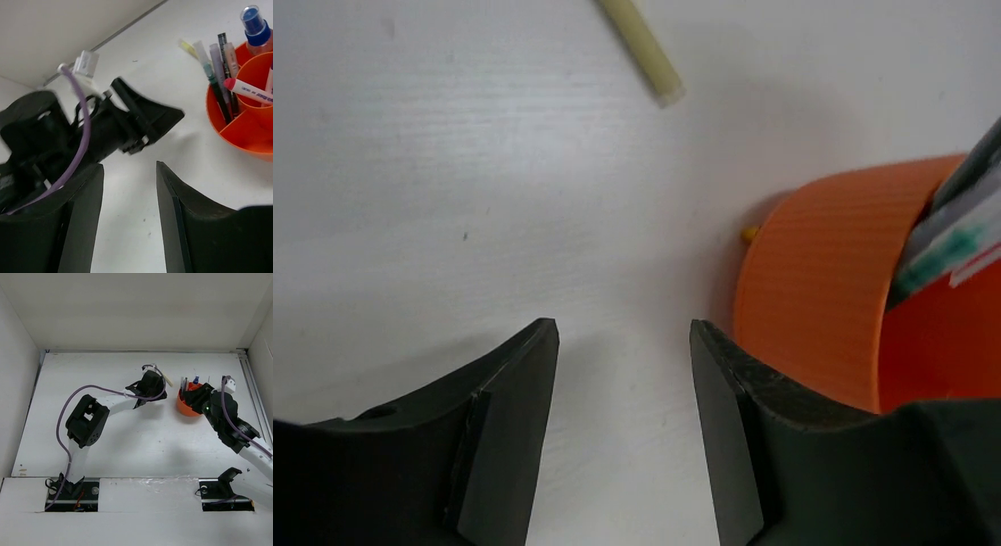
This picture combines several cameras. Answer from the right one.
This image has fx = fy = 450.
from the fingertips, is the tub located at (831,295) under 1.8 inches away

No

